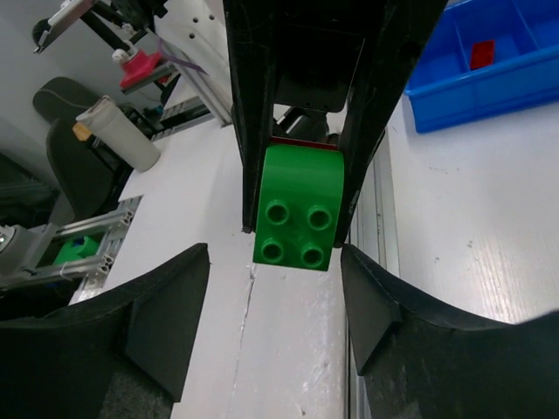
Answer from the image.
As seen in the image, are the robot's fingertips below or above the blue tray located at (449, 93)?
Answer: Below.
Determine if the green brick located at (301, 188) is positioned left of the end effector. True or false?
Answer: False.
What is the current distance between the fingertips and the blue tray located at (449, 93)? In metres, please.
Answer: 0.429m.
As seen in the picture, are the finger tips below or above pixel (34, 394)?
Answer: Above.
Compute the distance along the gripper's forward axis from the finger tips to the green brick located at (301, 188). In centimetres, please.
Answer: 0.9cm.
